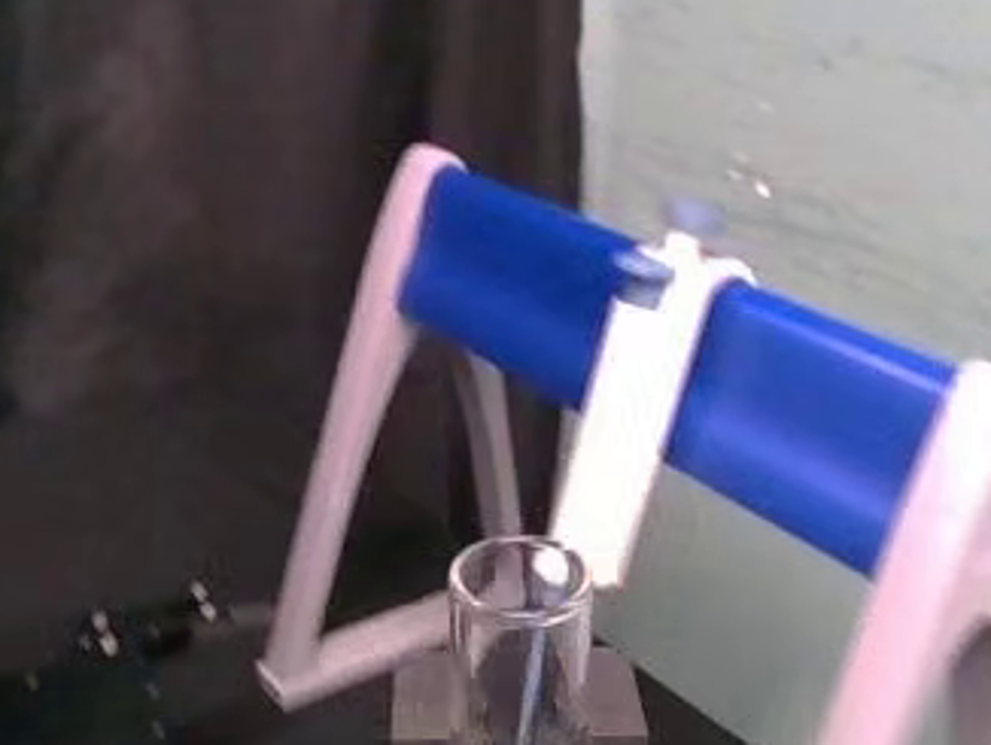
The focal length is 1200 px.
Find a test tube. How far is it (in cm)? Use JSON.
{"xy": [521, 634], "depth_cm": 14.0}
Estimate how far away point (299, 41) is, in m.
0.841
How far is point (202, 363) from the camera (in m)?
0.905
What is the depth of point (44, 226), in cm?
79.8
